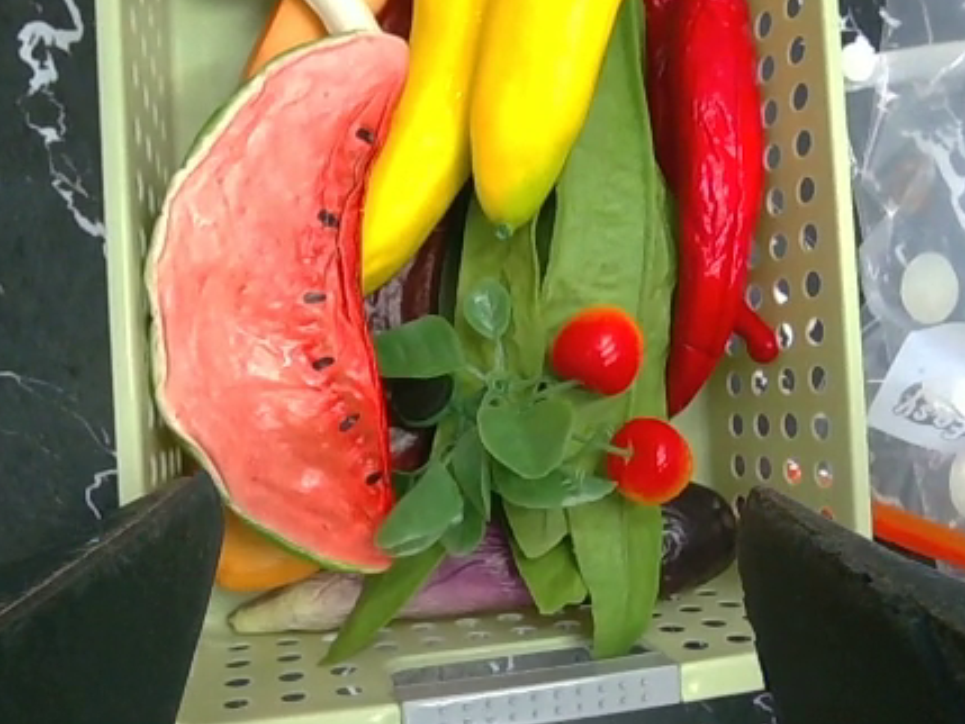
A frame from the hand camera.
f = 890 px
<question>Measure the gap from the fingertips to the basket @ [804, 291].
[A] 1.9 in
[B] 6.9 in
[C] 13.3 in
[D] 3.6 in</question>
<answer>B</answer>
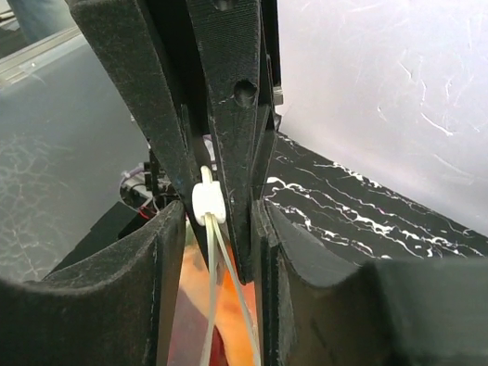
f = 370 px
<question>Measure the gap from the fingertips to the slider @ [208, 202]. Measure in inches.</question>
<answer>0.4 in</answer>
